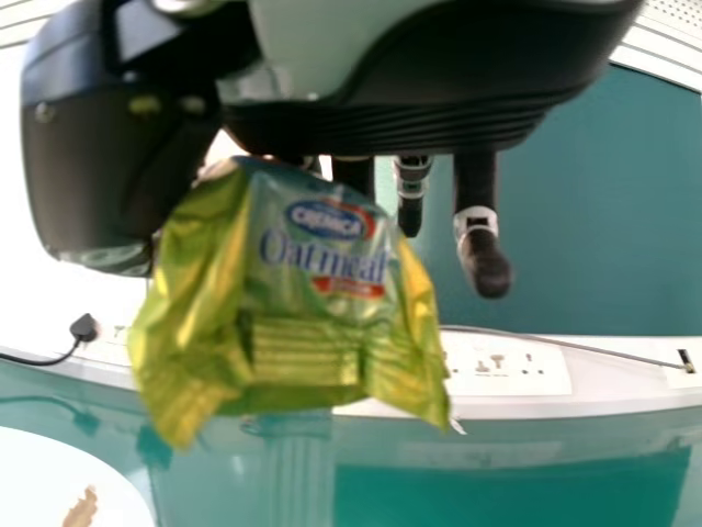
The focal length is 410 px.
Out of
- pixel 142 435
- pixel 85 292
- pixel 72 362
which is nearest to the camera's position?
pixel 142 435

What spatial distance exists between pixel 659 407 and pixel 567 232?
0.975 ft

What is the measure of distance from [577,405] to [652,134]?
475 millimetres

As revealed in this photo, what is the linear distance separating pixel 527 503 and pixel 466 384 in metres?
0.180

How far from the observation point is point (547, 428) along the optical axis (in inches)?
17.98

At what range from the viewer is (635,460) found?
14.83 inches

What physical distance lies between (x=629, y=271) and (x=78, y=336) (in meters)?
0.830

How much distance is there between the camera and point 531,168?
0.604 meters

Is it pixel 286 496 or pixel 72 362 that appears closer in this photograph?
pixel 286 496

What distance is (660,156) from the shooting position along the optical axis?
598mm

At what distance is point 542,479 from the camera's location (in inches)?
14.31

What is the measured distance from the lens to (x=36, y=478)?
0.207 meters

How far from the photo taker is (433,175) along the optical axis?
60.5 centimetres

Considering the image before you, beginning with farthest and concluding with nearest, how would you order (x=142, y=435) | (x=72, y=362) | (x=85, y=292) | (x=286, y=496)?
(x=85, y=292) → (x=72, y=362) → (x=142, y=435) → (x=286, y=496)

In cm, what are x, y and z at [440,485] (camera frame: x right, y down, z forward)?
(6.3, 21.0, 35.9)

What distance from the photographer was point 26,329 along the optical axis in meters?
0.494

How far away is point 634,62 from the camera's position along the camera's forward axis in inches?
23.59

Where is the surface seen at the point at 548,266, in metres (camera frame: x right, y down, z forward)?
(0.267, 0.003, 0.599)

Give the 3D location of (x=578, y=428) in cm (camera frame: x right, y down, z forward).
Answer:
(25.2, 20.2, 45.1)

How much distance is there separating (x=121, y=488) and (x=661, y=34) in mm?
963

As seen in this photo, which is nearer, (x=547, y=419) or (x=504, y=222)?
(x=547, y=419)

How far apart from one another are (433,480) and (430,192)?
1.297 feet
